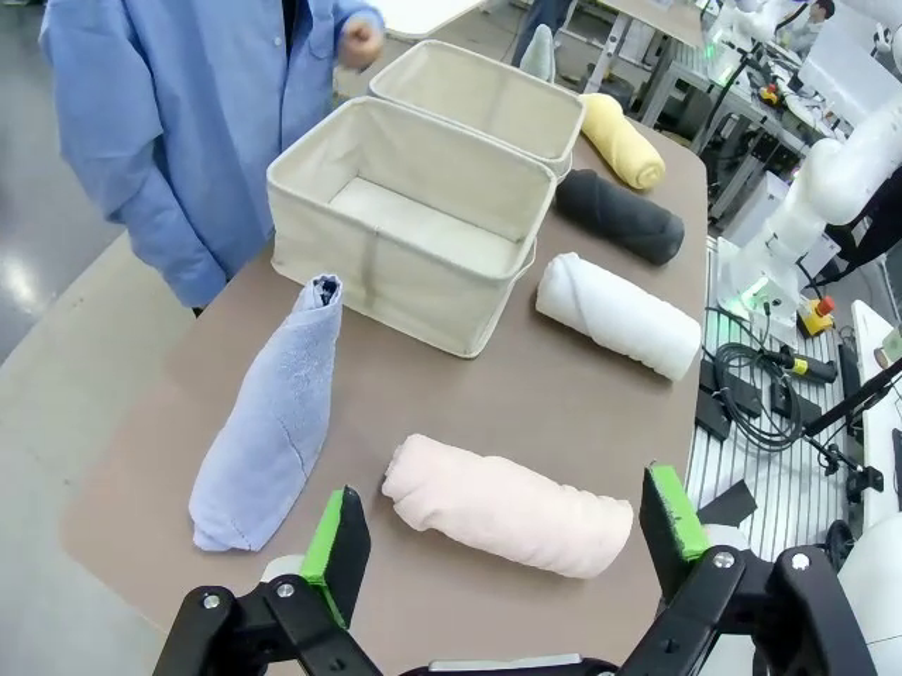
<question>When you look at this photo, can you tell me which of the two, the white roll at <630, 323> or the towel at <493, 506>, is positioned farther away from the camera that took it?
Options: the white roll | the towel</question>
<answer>the white roll</answer>
